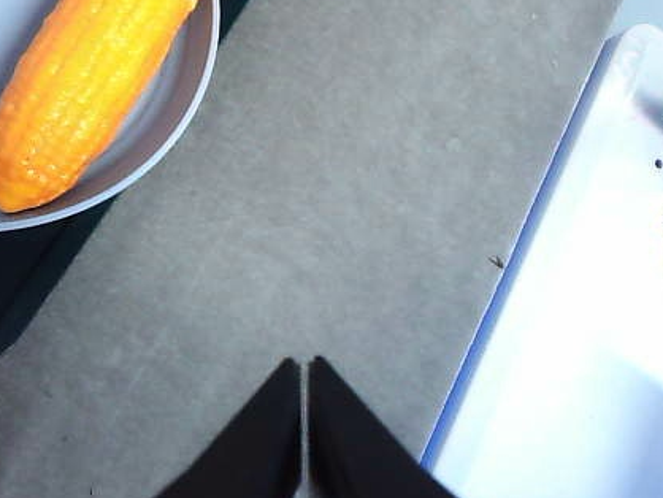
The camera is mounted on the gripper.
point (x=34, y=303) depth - 30 centimeters
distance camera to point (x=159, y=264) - 33 centimeters
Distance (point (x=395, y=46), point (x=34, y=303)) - 22 centimeters
